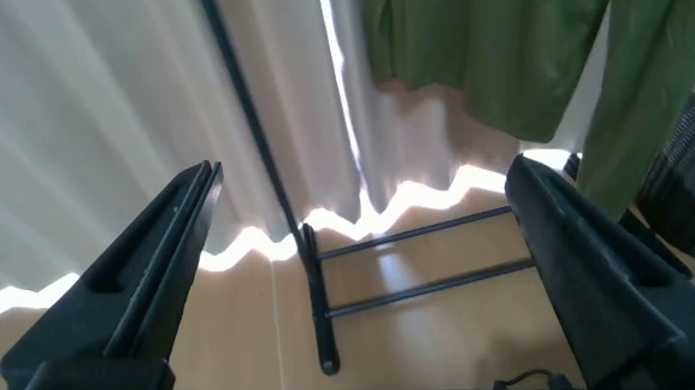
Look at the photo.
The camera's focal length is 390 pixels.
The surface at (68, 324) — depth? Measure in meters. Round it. Roughly 0.09 m from the viewpoint.
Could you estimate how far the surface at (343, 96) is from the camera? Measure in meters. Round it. Estimated at 0.77 m.
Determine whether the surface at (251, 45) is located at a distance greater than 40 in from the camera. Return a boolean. False
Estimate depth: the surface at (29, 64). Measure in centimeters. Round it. Around 63 cm.
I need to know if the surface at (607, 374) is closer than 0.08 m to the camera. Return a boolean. False
